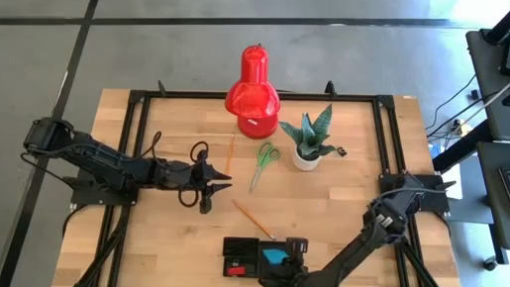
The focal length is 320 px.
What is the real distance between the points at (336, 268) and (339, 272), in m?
0.009
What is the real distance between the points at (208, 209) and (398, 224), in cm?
47.3
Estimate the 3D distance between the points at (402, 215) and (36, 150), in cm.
83.0
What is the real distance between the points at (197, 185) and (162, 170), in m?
0.124
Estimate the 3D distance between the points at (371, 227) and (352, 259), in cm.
7.8
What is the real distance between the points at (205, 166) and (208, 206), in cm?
10.9
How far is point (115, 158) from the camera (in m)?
0.771
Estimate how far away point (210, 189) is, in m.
0.893
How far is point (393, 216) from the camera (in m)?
0.703
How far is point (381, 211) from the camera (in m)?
0.709
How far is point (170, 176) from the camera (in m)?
0.782
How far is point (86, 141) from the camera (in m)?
0.716
